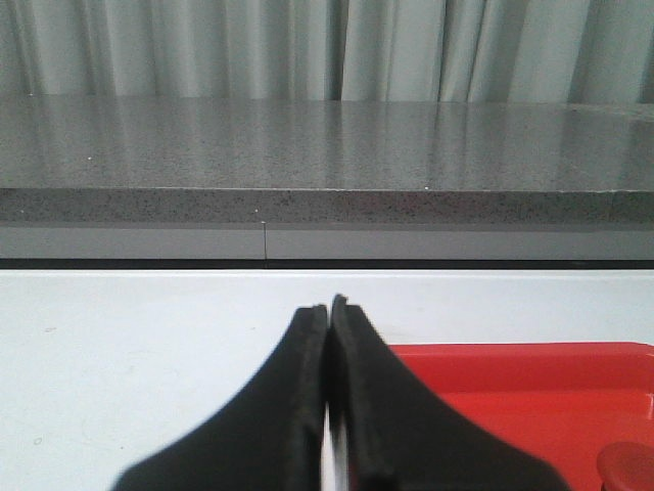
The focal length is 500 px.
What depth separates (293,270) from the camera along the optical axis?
1.869 ft

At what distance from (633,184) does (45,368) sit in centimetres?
60.3

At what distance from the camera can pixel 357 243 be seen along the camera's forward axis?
57.0 cm

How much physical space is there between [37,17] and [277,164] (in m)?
0.746

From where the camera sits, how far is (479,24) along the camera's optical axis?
1.049 m

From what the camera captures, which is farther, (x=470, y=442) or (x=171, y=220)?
(x=171, y=220)

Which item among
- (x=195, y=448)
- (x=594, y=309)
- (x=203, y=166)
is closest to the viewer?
(x=195, y=448)

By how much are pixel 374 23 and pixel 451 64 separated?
186mm

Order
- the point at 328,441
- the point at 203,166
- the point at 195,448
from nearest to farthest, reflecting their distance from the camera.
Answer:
the point at 195,448
the point at 328,441
the point at 203,166

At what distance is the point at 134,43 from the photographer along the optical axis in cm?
107.0

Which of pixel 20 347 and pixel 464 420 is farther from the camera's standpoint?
pixel 20 347

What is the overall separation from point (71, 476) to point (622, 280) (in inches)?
21.58

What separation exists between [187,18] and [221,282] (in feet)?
2.307

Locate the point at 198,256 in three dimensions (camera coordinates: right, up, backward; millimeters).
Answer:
(-147, -38, -573)

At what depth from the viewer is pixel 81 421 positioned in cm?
35.8

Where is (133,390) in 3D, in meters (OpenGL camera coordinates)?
(-0.150, -0.129, -0.388)

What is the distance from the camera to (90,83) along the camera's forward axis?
1.125 m

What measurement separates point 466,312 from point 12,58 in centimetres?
109.2

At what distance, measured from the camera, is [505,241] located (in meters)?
0.568

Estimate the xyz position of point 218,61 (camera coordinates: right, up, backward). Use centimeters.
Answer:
(-23.8, 34.8, -109.1)

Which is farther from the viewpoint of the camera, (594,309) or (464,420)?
(594,309)

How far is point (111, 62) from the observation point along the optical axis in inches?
42.11

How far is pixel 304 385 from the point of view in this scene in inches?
3.29
